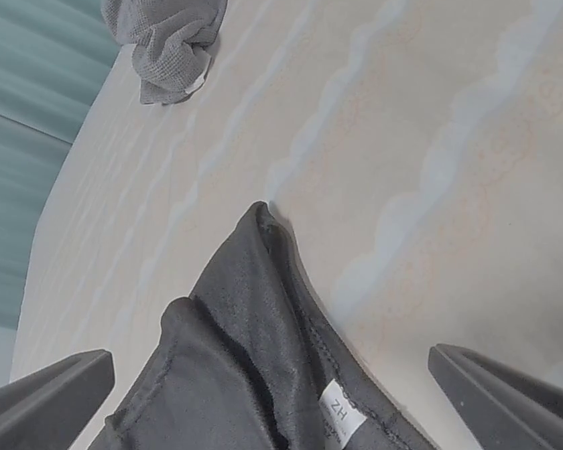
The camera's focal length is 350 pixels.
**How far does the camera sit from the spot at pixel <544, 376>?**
7.8 cm

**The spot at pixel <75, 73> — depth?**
127.7 cm

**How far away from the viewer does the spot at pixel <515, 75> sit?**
10.1 cm

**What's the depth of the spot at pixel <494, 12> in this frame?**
11.1 cm

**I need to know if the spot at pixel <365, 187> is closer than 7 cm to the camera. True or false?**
False

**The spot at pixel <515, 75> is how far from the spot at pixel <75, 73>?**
164.8 cm

